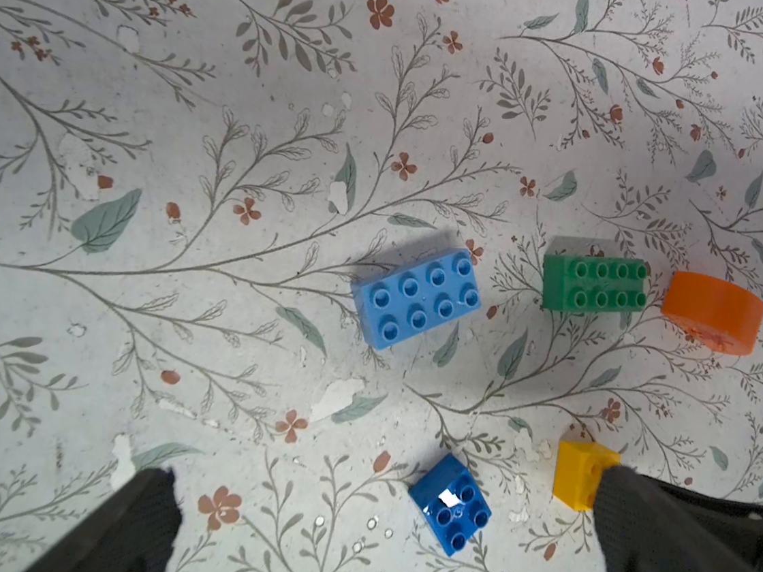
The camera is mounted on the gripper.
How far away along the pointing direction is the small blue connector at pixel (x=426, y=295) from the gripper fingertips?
13.5 cm
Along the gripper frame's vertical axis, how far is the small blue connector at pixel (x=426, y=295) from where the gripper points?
4.5 cm down
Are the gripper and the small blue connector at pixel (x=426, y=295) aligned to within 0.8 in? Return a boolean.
false
